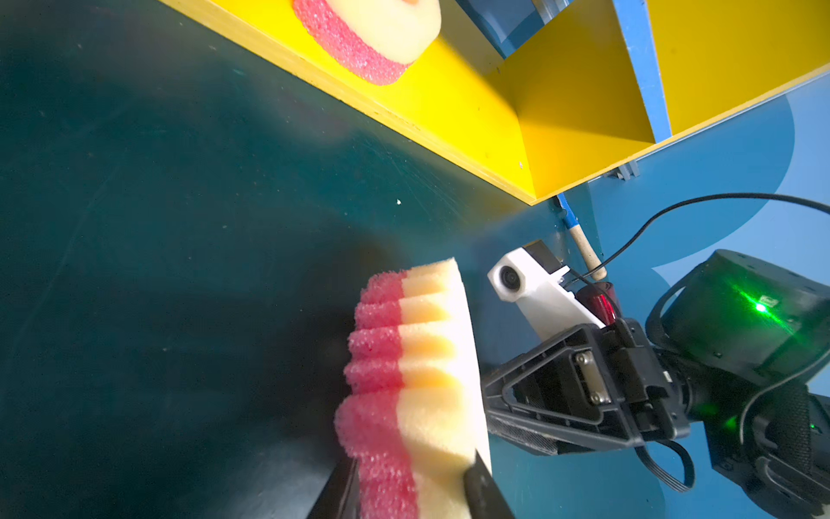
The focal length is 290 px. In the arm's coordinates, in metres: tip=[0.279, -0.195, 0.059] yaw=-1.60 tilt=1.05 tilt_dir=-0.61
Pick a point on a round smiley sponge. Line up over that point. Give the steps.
Round smiley sponge: pixel (376, 35)
Going straight down, the gripper lands at: (405, 457)
Error right in the picture: about -0.011 m
Error up in the picture: about 0.190 m
Picture right, in the arm's axes = (cos(yaw), sin(yaw)) = (cos(-1.60), sin(-1.60)) = (-0.029, -1.000)
Picture up, in the arm's axes = (-sin(yaw), cos(yaw)) = (1.000, -0.029)
Move = error right * picture right + error up * picture up = -0.011 * (-0.029, -1.000) + 0.190 * (1.000, -0.029) = (0.190, 0.005) m
Goal = tip + move = (0.279, -0.195) + (0.190, 0.005) = (0.469, -0.190) m
Distance to move = sqrt(0.190^2 + 0.005^2) = 0.190 m
Lined up already (within 0.02 m)? 0.190 >= 0.02, so no
